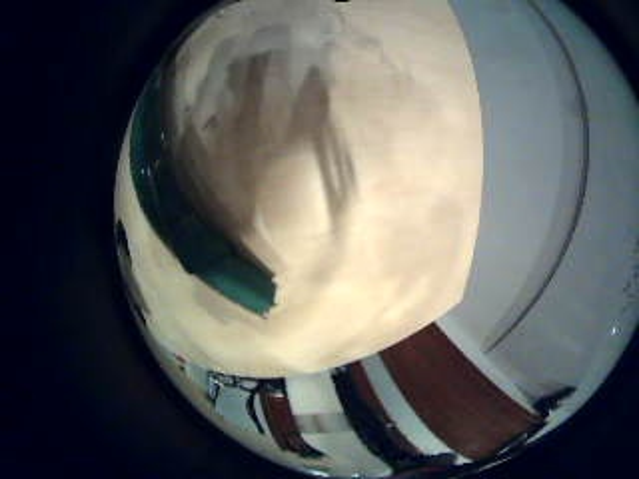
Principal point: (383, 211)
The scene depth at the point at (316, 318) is 11.8 cm.
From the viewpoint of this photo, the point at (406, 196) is 11.8 cm away.
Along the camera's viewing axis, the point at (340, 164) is 9.0 cm out.
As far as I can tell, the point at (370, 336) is 16.3 cm from the camera.
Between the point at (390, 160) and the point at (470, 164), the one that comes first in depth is the point at (390, 160).
